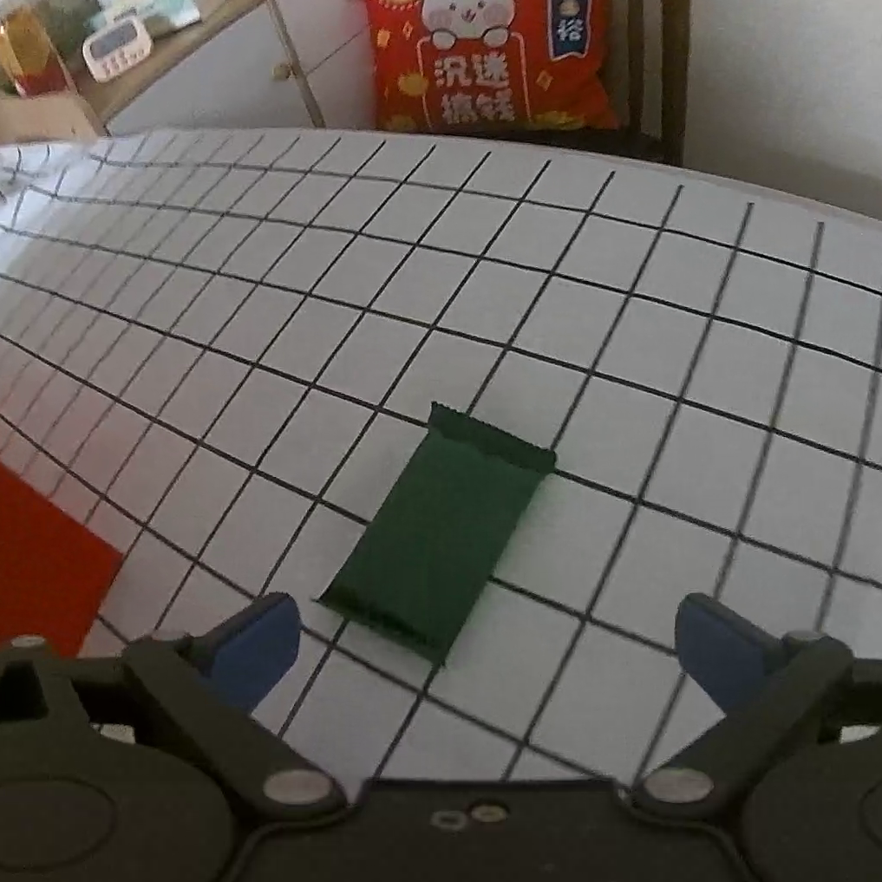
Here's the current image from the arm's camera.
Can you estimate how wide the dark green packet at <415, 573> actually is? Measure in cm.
4.7 cm

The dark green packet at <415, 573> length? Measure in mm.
85 mm

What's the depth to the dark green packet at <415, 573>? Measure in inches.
8.7 in

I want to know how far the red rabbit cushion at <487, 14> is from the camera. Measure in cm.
69.8 cm

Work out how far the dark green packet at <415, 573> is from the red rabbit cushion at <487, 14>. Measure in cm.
77.2 cm

